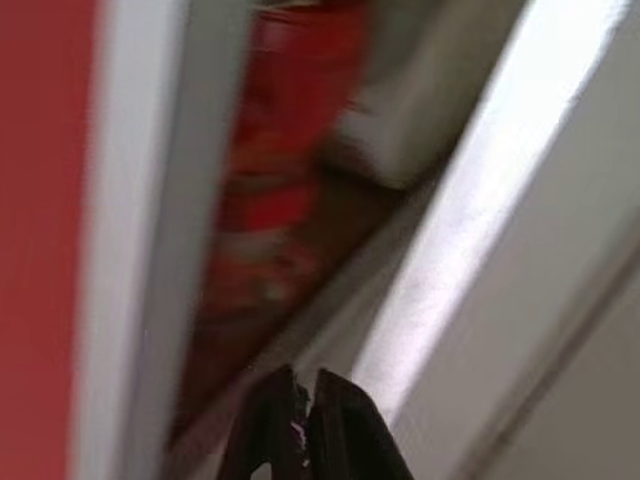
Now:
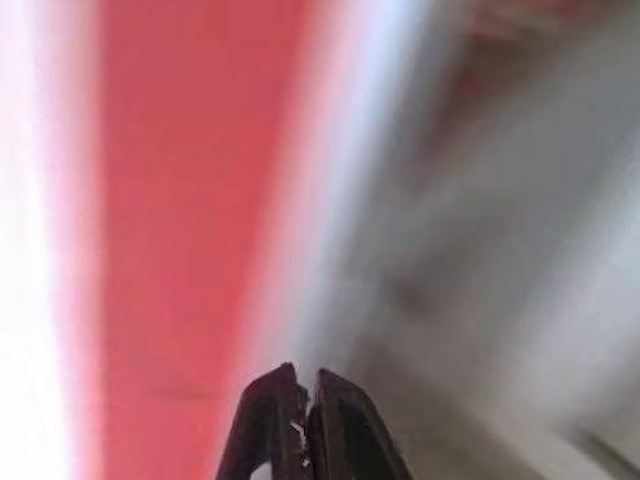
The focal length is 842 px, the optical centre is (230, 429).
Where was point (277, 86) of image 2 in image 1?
[55, 454]
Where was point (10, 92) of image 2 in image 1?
out of view
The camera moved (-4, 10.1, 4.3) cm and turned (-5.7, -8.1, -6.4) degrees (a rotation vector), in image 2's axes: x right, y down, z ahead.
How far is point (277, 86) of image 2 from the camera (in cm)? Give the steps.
In image 1: (55, 454)
Lens distortion: small
With the camera's turn undone = (55, 454) rotated by (5.7, 8.1, 6.4) degrees = (179, 358)
Disparity in y = 358 - 86 = 272 px
Pixels from centre = 358 - 429 = -71 px
Depth = (focal length · move down - pixels from centre · move ahead) / disparity = (842 · 10.1 - (-71) · 4.3) / 272 = (8504.2 - (-305.3)) / 272 = 8809.5 / 272 = 32.4 cm
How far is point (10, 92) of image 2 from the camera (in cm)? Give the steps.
In image 1: out of view, so can't triangulate
Estimated depth ≈ 41.1 cm
